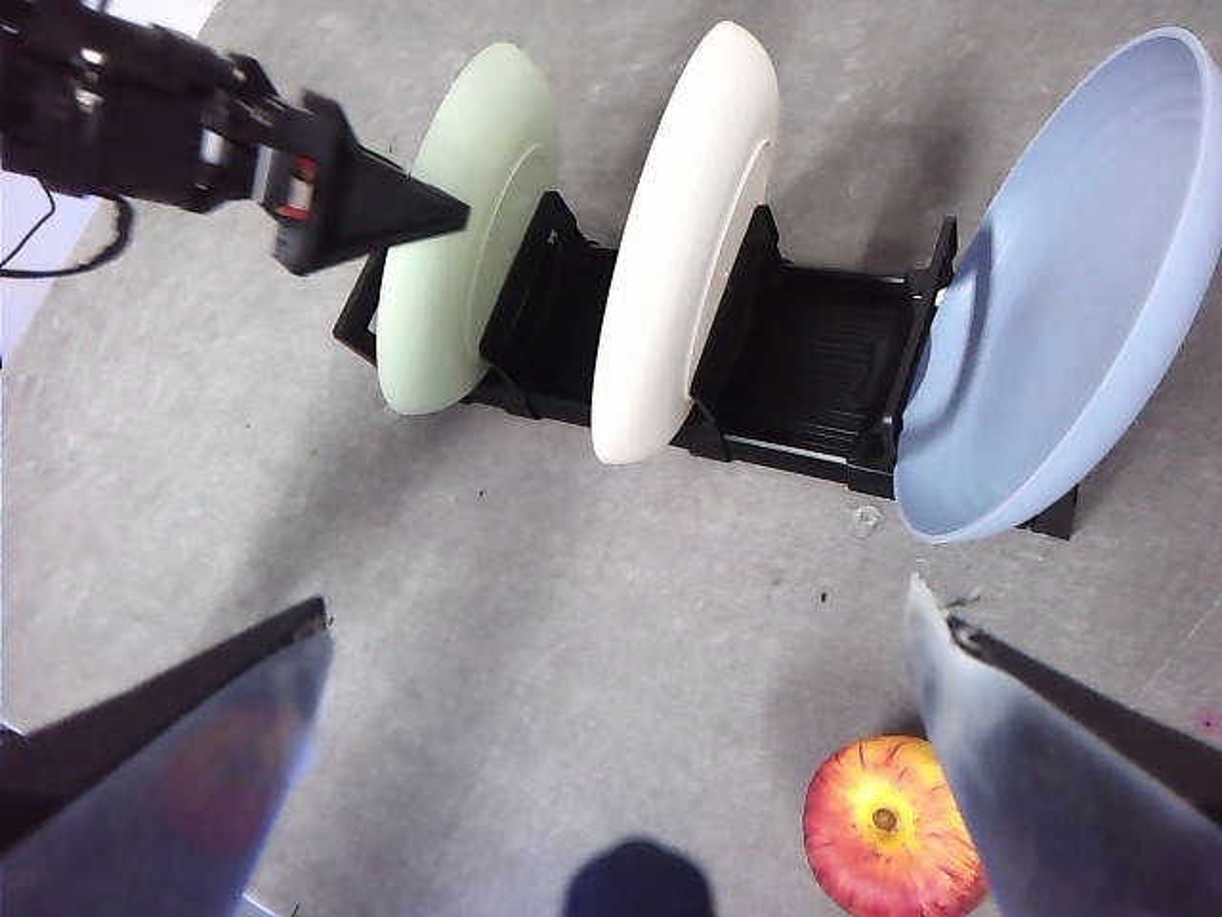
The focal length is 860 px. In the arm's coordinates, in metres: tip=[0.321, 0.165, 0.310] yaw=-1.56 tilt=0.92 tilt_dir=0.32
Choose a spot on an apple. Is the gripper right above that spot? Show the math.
Apple: at (888, 828)
Spot straight below the gripper: (848, 795)
Gap right in the image ≈ 0.013 m
Gap up in the image ≈ -0.011 m
Image right, in the arm's axes = (cos(yaw), sin(yaw)) = (cos(-1.56), sin(-1.56)) = (0.011, -1.000)
Image up, in the arm's axes = (-sin(yaw), cos(yaw)) = (1.000, 0.011)
Move = gap right * image right + gap up * image up = 0.013 * (0.011, -1.000) + (-0.011) * (1.000, 0.011) = (-0.011, -0.013) m
New position = tip + move = (0.321, 0.165) + (-0.011, -0.013) = (0.310, 0.152) m
Distance to move = sqrt((-0.011)^2 + (-0.013)^2) = 0.017 m
Lined up (within 0.02 m)? 0.017 < 0.02, so yes
